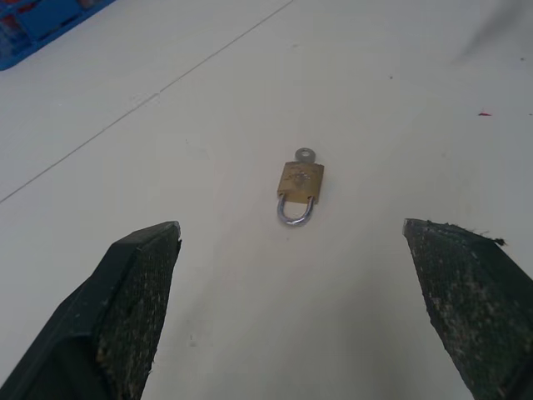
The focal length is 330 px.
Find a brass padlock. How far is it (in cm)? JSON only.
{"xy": [302, 175], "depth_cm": 19.0}
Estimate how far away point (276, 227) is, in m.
0.182
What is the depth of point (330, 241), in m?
0.169
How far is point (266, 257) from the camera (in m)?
0.171
